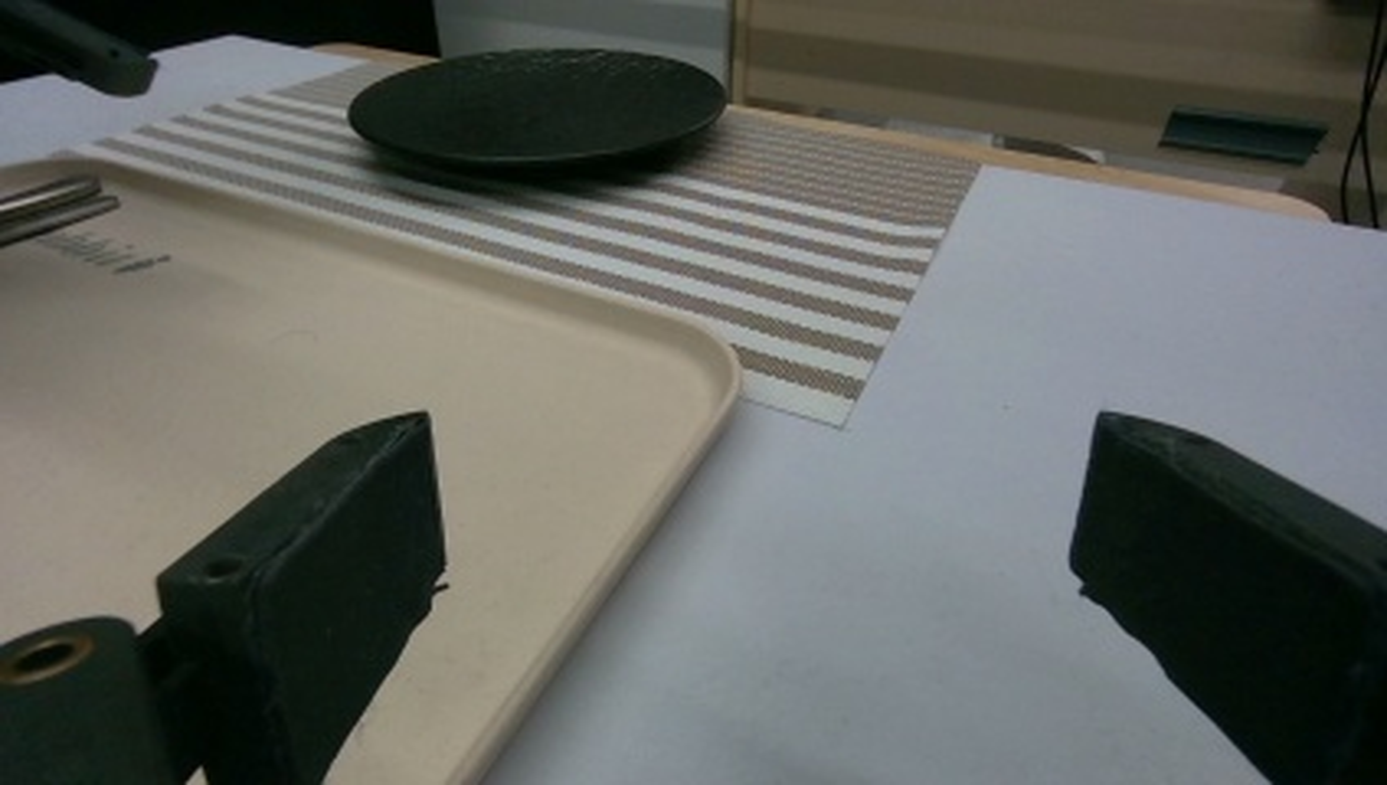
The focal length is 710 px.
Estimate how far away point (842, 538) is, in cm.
18.5
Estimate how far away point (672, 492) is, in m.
0.18
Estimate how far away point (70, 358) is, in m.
0.23
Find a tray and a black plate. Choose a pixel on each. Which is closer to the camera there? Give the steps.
Tray: pixel (224, 325), depth ~ 25.1 cm
Black plate: pixel (528, 106), depth ~ 42.3 cm
Compare the depths: 25.1 < 42.3
Closer to the camera: tray
